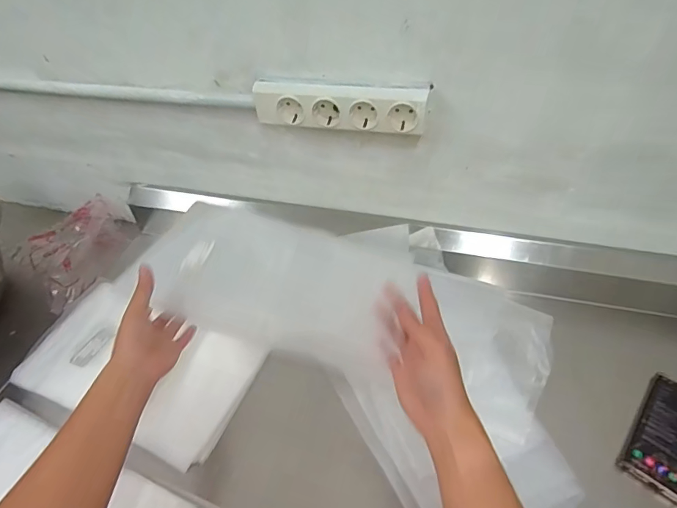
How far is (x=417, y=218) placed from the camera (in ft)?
2.43

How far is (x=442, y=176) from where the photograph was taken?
660 mm

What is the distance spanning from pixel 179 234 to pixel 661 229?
2.316 ft

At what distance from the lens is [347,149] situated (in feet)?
2.17

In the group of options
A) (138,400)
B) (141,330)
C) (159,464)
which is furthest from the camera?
(159,464)

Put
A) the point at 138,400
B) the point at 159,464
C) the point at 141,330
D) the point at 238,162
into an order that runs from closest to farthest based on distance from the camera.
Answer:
the point at 138,400 < the point at 141,330 < the point at 159,464 < the point at 238,162

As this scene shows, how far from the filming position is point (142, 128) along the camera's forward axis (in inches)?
30.65

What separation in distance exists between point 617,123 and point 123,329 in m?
0.65

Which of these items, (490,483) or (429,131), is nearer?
(490,483)

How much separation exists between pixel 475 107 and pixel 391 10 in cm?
16.6

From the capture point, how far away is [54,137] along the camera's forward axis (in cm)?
84.7

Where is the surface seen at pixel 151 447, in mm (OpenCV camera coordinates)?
(-243, 251, 542)

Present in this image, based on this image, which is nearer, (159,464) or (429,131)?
(159,464)

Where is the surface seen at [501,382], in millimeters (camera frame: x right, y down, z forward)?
(229, 180, 586)

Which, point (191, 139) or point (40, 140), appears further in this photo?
point (40, 140)

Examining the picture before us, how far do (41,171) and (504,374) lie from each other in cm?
100.8

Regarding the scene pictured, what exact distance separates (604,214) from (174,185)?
75.0cm

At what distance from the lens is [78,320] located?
699 mm

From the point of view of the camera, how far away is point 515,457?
0.54m

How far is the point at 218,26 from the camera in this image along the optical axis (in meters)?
0.60

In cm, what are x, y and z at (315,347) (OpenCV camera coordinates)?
(-3.6, 14.6, 65.1)

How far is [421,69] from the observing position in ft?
1.80

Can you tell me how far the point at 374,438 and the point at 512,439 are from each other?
0.18 metres
